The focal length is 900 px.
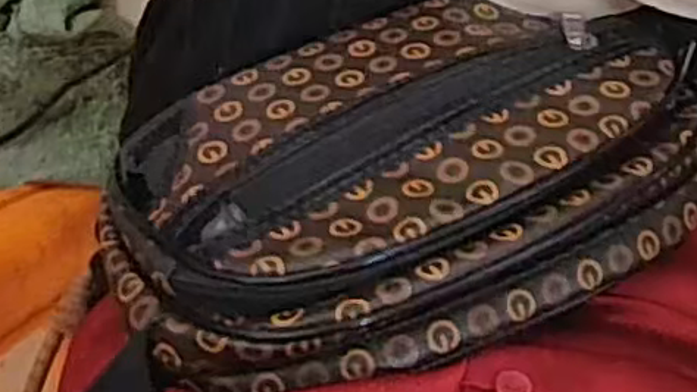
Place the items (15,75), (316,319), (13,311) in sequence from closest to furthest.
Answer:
(316,319) < (13,311) < (15,75)

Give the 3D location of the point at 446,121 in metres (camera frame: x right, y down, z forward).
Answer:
(0.034, -0.026, 0.306)

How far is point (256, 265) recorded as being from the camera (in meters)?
0.27

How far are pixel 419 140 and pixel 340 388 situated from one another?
0.09 m

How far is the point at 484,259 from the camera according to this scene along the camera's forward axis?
0.894 feet

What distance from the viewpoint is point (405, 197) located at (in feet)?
0.93

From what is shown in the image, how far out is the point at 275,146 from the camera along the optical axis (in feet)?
1.01

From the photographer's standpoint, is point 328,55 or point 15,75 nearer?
point 328,55

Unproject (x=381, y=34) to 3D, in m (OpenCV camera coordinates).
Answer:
(0.013, -0.063, 0.347)

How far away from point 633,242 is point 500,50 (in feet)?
0.28

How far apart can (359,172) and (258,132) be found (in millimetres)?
42

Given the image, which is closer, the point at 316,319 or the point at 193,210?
the point at 316,319

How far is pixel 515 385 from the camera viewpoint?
0.934 feet

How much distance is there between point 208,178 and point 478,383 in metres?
0.11

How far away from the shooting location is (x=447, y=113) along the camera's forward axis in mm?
308

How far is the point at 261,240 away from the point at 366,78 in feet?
0.26

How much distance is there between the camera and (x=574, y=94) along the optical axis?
313mm

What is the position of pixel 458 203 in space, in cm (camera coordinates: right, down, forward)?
(3.4, 0.2, 27.8)

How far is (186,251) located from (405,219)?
70mm

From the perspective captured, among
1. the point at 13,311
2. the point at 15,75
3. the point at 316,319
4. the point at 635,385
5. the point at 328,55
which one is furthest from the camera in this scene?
the point at 15,75

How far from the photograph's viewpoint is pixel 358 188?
292mm

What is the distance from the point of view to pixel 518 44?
33.5cm

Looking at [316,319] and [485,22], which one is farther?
[485,22]
